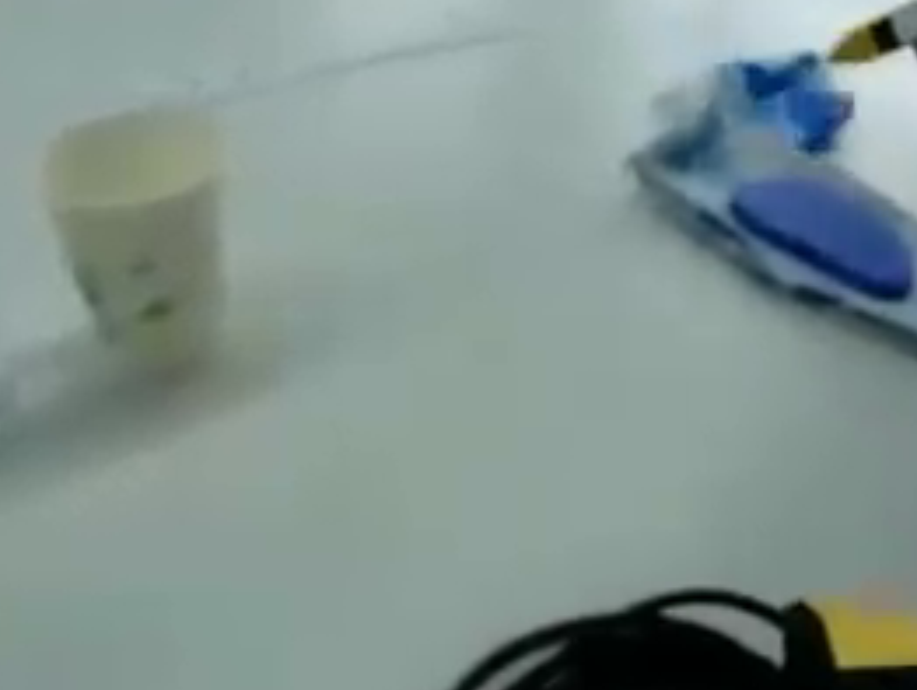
the paper cup len: 8.9 cm
farther object (the paper cup | the small blue packet at (736,173)): the small blue packet
